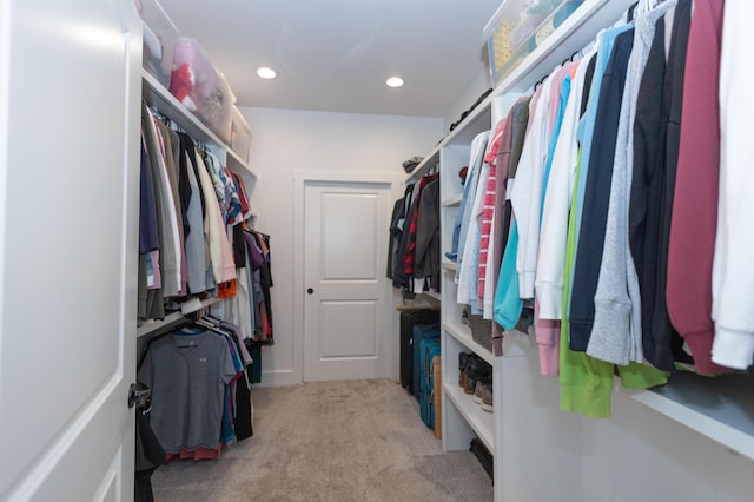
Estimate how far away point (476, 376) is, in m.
1.90
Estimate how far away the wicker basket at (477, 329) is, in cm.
159.2
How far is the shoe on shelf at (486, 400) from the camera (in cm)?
171.6
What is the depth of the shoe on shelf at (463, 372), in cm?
201.2
